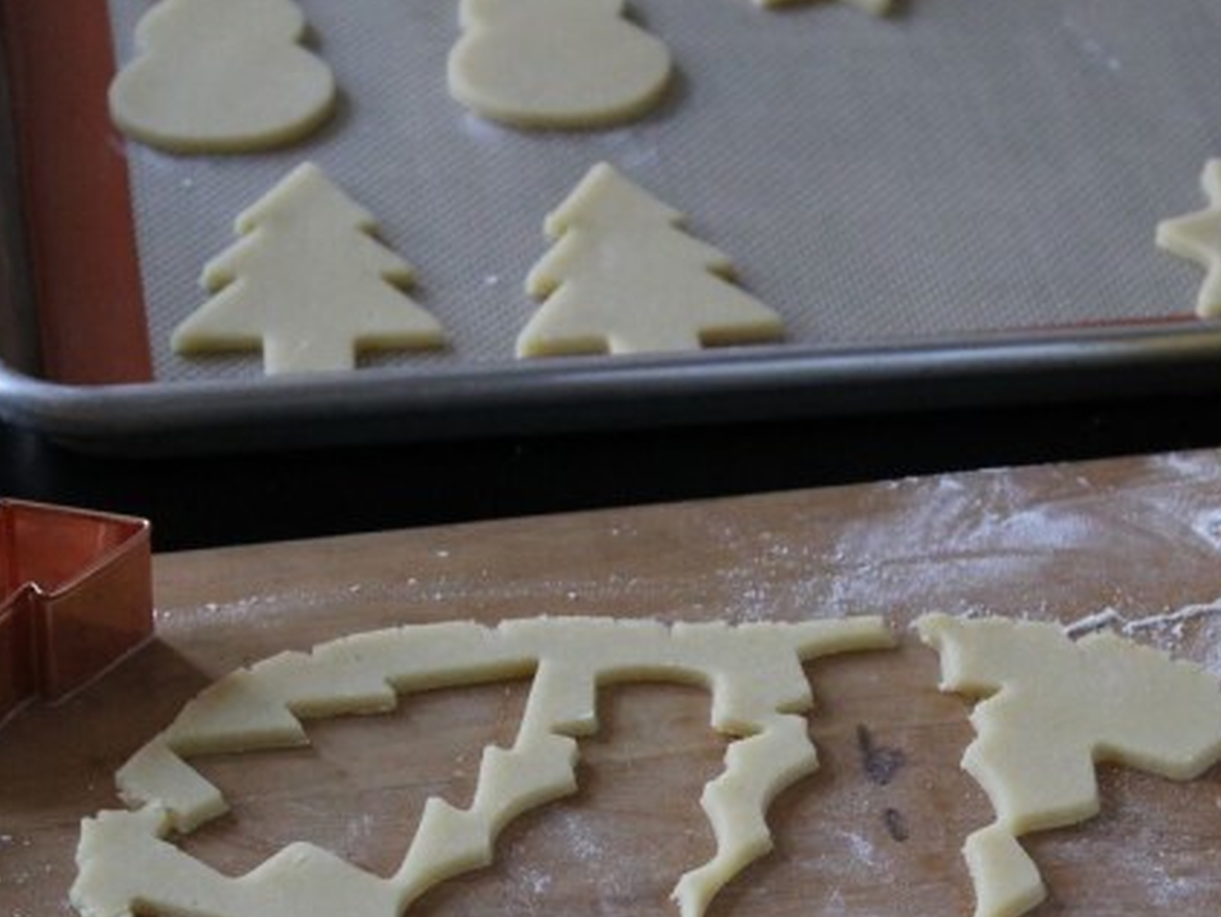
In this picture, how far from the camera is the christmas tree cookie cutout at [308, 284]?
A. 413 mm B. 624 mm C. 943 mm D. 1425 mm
C
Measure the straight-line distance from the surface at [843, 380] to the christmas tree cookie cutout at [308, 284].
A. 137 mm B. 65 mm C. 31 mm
A
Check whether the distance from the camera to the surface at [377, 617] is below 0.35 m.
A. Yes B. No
B
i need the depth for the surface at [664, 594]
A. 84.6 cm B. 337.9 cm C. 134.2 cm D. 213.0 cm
A
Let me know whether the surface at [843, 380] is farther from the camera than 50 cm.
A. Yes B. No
A
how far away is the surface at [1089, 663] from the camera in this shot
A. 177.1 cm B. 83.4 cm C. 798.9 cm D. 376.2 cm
B
